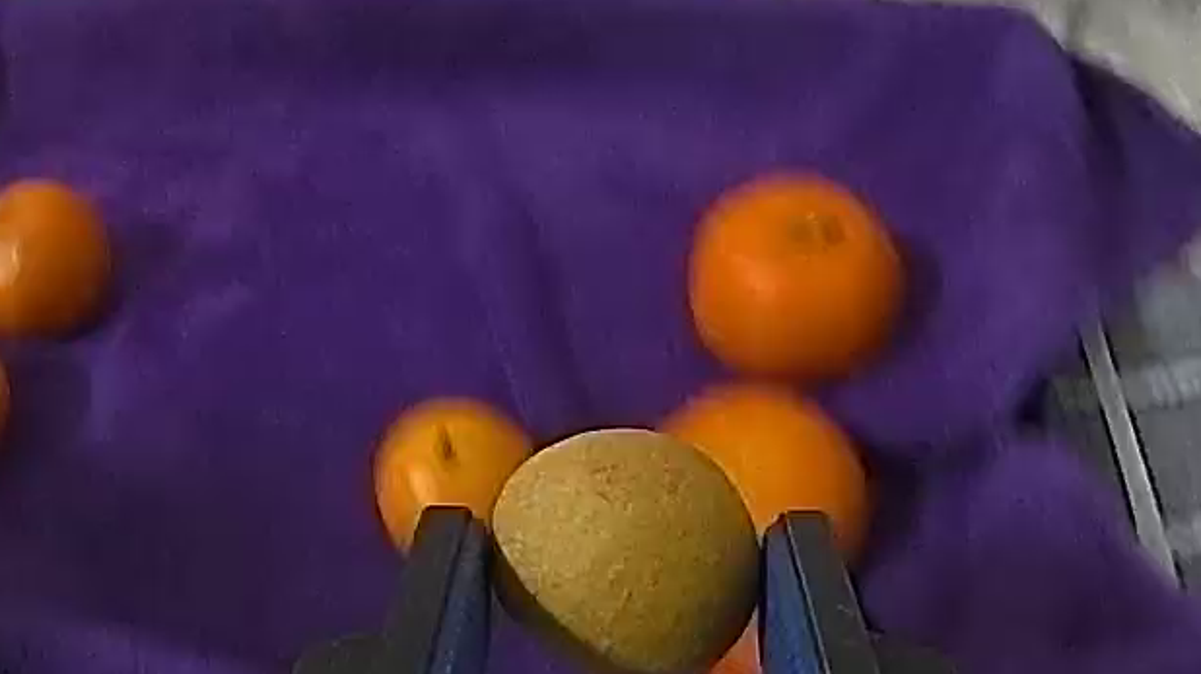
**The purple towel at (x=368, y=193) should sit in the middle of the final image. Adding canvas is not allowed, only trimming: which side, right or left?**
Right

**Of the two sideways gaps around the purple towel at (x=368, y=193), is the gap to the left border the smaller one?**
Yes

